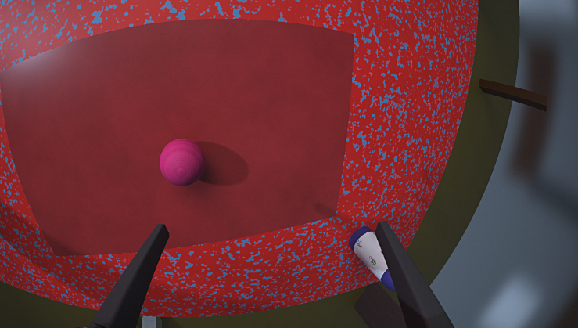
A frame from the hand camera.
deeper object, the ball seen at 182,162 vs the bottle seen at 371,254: bottle
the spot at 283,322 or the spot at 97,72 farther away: spot at 283,322
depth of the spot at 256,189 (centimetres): 23.1
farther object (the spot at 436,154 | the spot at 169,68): spot at 436,154
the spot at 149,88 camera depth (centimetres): 15.5
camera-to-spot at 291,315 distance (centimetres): 174.3
